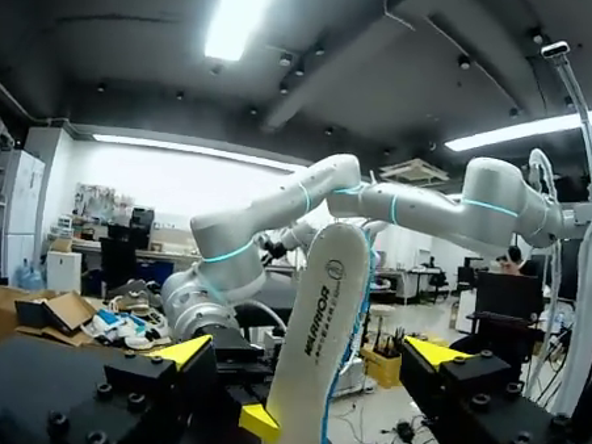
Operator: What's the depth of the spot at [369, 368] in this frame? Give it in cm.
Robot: 198.6 cm
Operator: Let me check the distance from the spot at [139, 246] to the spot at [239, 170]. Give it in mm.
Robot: 2165 mm
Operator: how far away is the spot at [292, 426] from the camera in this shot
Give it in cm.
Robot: 17.1 cm
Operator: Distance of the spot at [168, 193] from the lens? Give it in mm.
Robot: 4335 mm
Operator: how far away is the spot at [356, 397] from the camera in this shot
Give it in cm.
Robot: 166.9 cm
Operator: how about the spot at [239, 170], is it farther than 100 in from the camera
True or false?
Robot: True
